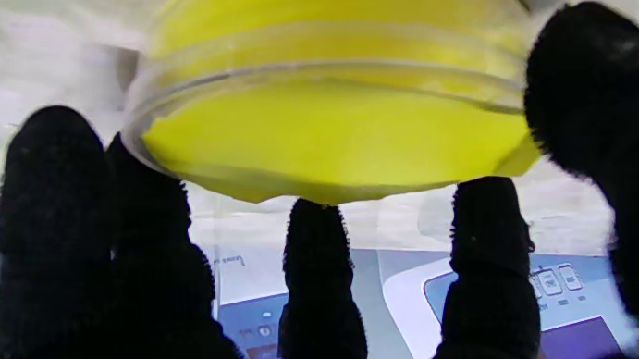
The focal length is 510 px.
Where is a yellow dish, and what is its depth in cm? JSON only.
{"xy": [333, 75], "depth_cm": 7.4}
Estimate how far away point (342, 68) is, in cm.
7.4
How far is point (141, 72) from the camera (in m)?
0.094
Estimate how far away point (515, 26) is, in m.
0.085
